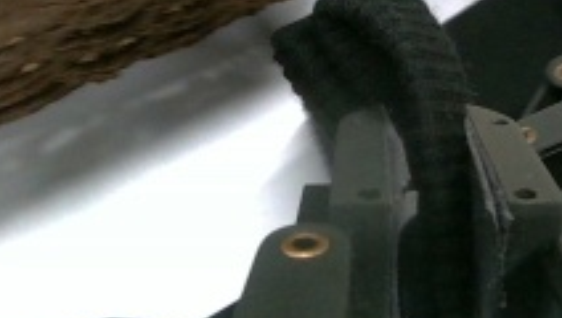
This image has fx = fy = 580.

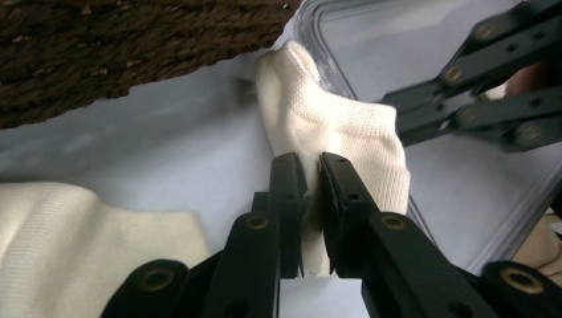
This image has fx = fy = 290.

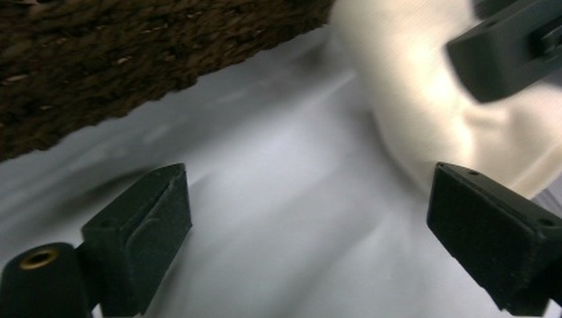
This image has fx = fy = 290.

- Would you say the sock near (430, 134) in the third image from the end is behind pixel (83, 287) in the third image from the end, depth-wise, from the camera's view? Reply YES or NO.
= NO
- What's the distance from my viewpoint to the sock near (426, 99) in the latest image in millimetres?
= 89
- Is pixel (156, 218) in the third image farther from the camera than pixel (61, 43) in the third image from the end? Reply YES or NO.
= NO
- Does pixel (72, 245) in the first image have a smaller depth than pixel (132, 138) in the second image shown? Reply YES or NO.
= NO
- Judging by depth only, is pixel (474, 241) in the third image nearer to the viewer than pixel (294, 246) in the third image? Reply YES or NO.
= YES
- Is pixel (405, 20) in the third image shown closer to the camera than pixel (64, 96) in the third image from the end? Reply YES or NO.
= YES
